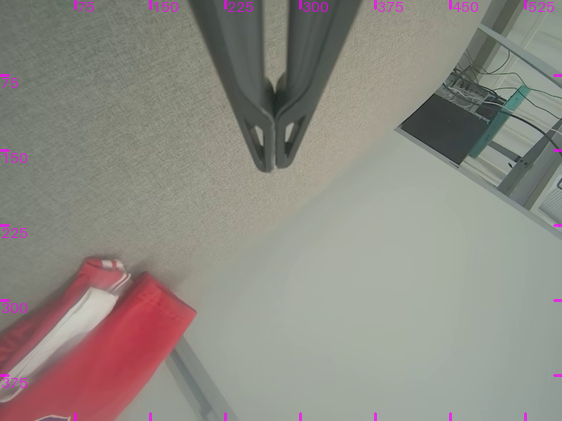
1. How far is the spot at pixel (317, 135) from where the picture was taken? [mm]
Roughly 373 millimetres.
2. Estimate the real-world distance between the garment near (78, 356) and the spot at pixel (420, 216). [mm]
Close to 881 millimetres.
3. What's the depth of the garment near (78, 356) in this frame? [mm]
260 millimetres, roughly.
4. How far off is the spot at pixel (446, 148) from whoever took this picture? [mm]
Close to 1852 millimetres.
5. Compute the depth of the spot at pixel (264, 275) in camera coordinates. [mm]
Roughly 813 millimetres.
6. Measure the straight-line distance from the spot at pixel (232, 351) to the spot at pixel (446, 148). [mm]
It's about 1806 millimetres.
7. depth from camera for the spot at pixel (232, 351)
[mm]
Roughly 728 millimetres from the viewpoint.
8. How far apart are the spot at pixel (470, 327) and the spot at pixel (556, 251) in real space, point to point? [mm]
That's roughly 365 millimetres.
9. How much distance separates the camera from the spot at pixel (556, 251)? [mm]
Depth: 816 millimetres.
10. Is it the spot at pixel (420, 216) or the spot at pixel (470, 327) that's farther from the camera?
It would be the spot at pixel (420, 216).
